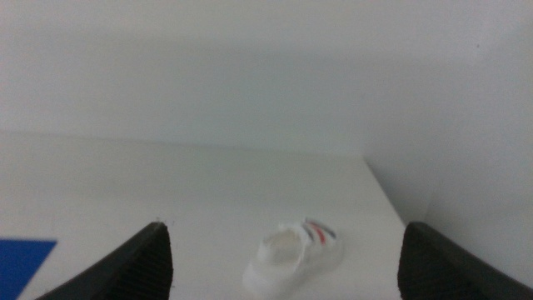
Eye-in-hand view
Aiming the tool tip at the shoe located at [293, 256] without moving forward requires 0.9 inches to the right and 6.5 inches down.
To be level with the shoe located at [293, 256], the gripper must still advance 9.1 inches.
